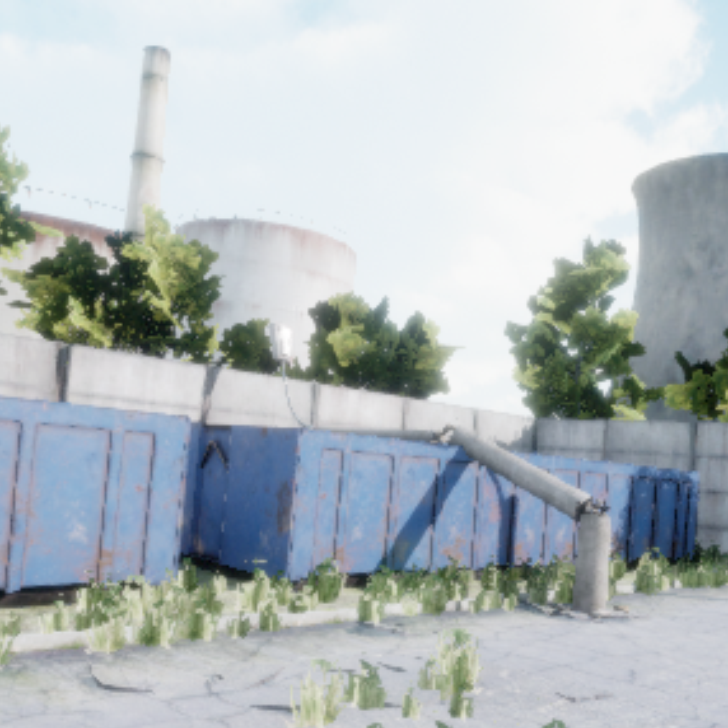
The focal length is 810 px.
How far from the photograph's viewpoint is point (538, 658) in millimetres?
8262

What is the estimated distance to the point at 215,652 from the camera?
7702 mm

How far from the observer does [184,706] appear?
19.8 ft

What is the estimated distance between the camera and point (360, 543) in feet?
39.5

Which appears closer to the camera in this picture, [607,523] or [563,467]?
[607,523]

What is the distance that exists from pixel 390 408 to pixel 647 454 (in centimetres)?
758

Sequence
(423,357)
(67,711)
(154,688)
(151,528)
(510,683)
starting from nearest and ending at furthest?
(67,711), (154,688), (510,683), (151,528), (423,357)

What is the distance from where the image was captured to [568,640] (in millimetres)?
9276

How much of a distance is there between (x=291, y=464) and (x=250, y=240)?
152ft

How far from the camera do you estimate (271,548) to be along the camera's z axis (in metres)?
11.5

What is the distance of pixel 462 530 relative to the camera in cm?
1345

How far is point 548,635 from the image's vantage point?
951 cm

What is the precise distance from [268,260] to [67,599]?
1882 inches

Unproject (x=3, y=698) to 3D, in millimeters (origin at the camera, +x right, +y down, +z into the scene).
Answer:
(-2608, 2481, 6003)

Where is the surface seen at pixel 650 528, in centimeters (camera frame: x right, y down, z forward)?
(640, 371, 1731)

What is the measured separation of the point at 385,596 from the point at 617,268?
67.4ft

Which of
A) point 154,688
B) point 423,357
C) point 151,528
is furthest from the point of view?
point 423,357

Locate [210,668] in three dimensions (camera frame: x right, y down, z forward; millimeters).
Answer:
(-1345, 2735, 7147)

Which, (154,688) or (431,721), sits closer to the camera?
(431,721)

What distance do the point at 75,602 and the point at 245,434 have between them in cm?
362

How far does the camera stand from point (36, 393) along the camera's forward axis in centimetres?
1628

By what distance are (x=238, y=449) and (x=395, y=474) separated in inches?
95.3

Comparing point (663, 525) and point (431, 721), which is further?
point (663, 525)
